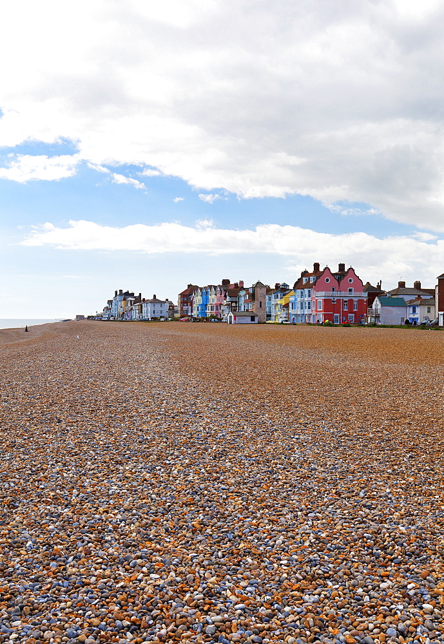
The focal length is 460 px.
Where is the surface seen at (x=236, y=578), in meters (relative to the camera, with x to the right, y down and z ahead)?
(0.14, 2.41, 4.30)

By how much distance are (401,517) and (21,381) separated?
13.0 m

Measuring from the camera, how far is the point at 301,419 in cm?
991

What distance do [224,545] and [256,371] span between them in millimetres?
11887

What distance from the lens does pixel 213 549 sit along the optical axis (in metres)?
4.80

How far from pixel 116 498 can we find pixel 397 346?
23449 mm

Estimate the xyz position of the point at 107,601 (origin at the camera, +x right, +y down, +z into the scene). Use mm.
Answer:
(-991, 2426, 3971)

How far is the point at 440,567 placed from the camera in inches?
177

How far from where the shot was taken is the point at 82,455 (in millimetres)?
7602

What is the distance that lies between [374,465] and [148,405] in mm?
5795

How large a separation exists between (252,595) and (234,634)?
1.61 feet

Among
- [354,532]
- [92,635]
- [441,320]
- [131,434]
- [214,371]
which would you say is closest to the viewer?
[92,635]

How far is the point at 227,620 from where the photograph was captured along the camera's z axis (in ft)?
12.3

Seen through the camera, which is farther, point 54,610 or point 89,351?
point 89,351

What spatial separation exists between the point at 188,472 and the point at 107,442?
7.07 feet

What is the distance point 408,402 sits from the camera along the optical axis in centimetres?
1134

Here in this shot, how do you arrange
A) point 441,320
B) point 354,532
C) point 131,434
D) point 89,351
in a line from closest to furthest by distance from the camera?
point 354,532, point 131,434, point 89,351, point 441,320

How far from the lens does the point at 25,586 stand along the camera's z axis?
415 cm

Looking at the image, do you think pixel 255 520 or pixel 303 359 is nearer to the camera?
pixel 255 520

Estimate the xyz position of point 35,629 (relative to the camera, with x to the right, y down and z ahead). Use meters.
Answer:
(-1.49, 2.46, 3.65)

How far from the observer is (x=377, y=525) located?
525 centimetres

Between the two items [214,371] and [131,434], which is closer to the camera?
[131,434]

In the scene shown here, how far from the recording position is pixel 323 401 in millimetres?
11570
